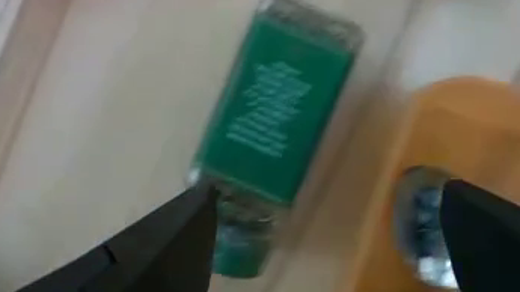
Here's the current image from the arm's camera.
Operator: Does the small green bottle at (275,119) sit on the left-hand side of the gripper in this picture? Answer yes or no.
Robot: yes
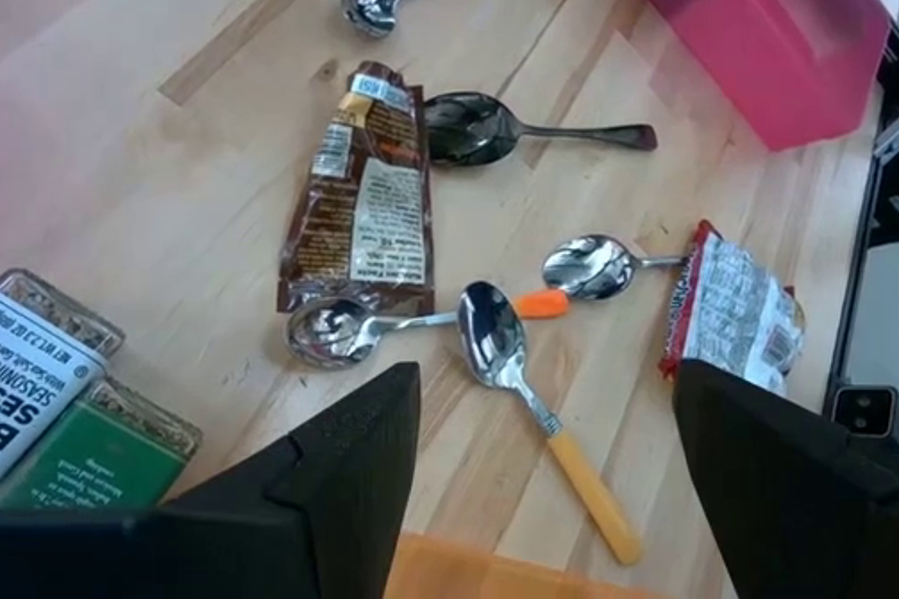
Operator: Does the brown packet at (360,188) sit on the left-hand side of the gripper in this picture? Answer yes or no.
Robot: yes
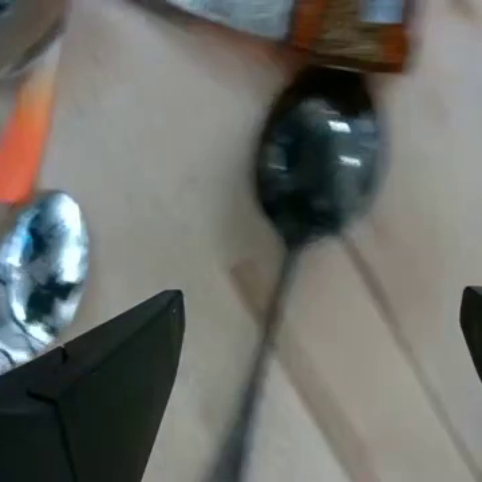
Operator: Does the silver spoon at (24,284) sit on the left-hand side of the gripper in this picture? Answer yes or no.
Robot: yes
